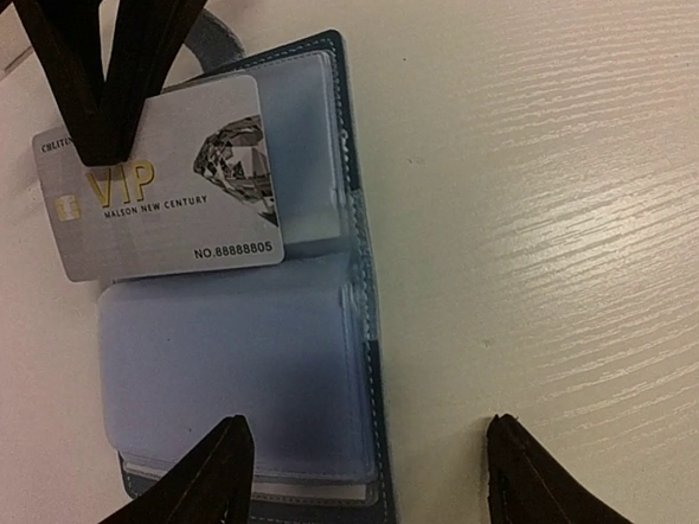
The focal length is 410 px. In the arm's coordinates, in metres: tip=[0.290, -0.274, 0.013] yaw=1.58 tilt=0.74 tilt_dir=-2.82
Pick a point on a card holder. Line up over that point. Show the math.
Card holder: at (273, 345)
Spot straight below the gripper: (368, 440)
Gap right in the picture: about -0.026 m
Gap up in the picture: about 0.024 m
Picture right, in the arm's axes = (cos(yaw), sin(yaw)) = (cos(1.58), sin(1.58)) = (-0.009, 1.000)
Picture up, in the arm's axes = (-sin(yaw), cos(yaw)) = (-1.000, -0.009)
Move = gap right * picture right + gap up * picture up = -0.026 * (-0.009, 1.000) + 0.024 * (-1.000, -0.009) = (-0.024, -0.026) m
Target = tip + move = (0.290, -0.274) + (-0.024, -0.026) = (0.266, -0.300) m
Length of the move = sqrt((-0.024)^2 + (-0.026)^2) = 0.035 m
Lined up to begin with (within 0.02 m)? 0.035 >= 0.02, so no
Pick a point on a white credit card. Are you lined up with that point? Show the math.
White credit card: at (187, 206)
Spot straight below the gripper: (368, 440)
Gap right in the picture: about -0.045 m
Gap up in the picture: about 0.060 m
Picture right, in the arm's axes = (cos(yaw), sin(yaw)) = (cos(1.58), sin(1.58)) = (-0.009, 1.000)
Picture up, in the arm's axes = (-sin(yaw), cos(yaw)) = (-1.000, -0.009)
Move = gap right * picture right + gap up * picture up = -0.045 * (-0.009, 1.000) + 0.060 * (-1.000, -0.009) = (-0.060, -0.046) m
Target = tip + move = (0.290, -0.274) + (-0.060, -0.046) = (0.230, -0.320) m
Length of the move = sqrt((-0.060)^2 + (-0.046)^2) = 0.076 m
Lined up (within 0.02 m)? 0.076 >= 0.02, so no
